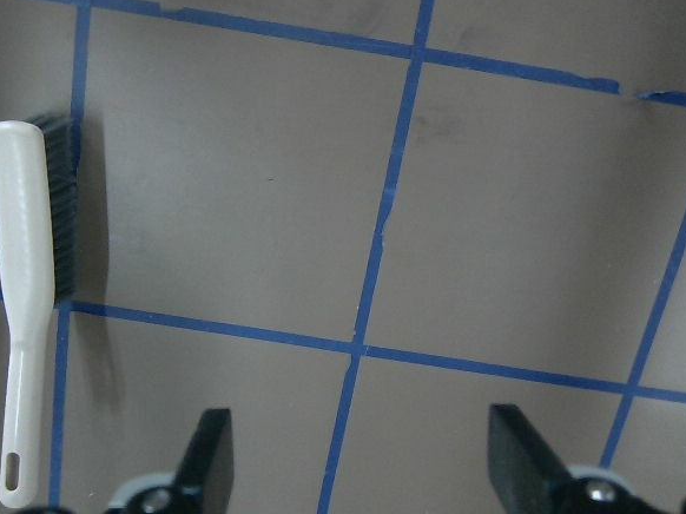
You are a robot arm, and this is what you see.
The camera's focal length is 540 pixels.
Question: How much should the claw move across and up or down to aim at the brush?
Answer: left 20.6 cm and up 9.2 cm

Question: What is the remaining forward travel for the fingers to reach the brush?
Answer: 21.3 cm

